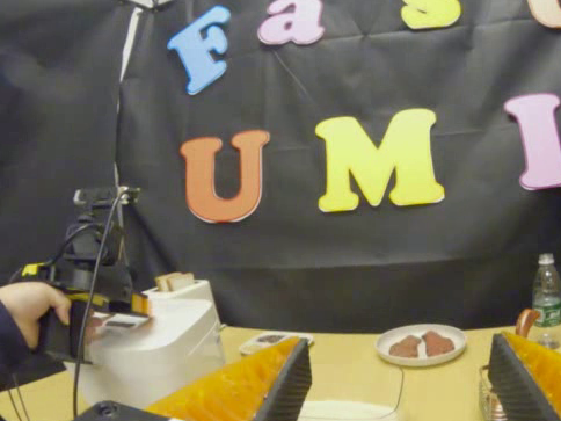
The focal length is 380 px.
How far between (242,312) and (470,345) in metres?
0.681

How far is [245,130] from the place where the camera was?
1175 millimetres

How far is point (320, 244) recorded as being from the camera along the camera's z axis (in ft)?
3.553

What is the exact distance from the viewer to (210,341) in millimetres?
631

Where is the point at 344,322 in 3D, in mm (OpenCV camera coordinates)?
(173, 375, 1045)

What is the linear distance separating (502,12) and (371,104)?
0.558 m

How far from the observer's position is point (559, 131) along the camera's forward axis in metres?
0.790

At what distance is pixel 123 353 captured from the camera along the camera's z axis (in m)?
0.471

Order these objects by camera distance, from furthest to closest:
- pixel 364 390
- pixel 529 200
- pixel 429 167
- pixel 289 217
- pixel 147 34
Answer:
pixel 147 34 > pixel 289 217 > pixel 429 167 > pixel 529 200 > pixel 364 390

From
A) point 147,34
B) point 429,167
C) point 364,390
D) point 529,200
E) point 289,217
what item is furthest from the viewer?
point 147,34

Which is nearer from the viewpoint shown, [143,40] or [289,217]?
[289,217]

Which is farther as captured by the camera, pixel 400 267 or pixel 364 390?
pixel 400 267

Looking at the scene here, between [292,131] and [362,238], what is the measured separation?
1.384ft

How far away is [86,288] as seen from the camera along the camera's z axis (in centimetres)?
48.2

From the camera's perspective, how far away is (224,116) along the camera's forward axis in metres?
1.194

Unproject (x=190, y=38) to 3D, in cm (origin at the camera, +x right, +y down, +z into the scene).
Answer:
(-37.9, -69.8, 124.1)

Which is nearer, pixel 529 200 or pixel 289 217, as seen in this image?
pixel 529 200

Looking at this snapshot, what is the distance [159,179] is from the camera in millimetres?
1217

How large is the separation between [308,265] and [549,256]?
0.670 meters

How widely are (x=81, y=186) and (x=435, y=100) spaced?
4.026ft

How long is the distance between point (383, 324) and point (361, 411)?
50.5cm

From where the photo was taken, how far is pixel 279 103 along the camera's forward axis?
3.746ft

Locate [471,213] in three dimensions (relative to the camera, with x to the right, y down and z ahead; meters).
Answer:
(0.505, 0.014, 0.908)
